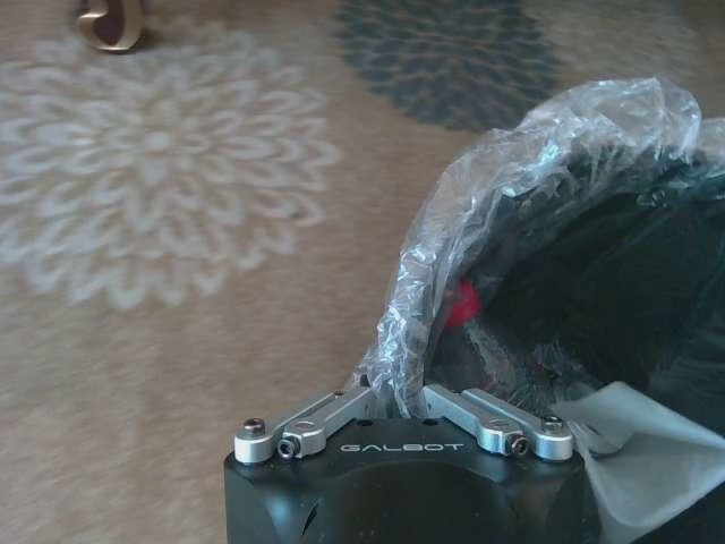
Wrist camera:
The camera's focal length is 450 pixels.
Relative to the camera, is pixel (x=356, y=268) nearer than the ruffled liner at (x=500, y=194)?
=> Nope
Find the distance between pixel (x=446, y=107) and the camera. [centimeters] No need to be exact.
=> About 67 centimeters
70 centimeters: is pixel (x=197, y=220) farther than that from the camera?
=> Nope
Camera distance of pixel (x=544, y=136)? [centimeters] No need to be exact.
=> About 17 centimeters
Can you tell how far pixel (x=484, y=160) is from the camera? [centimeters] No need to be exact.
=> About 17 centimeters
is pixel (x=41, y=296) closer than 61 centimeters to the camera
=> Yep
